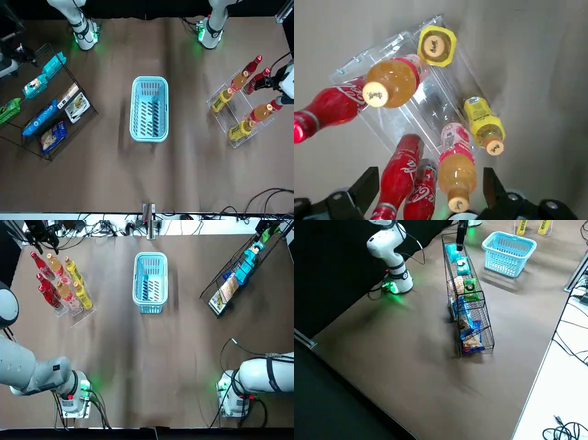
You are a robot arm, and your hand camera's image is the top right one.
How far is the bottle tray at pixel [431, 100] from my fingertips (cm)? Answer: around 35.3 cm
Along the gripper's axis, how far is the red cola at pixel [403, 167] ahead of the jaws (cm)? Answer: around 10.8 cm
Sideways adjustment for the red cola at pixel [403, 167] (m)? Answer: left: 0.051 m
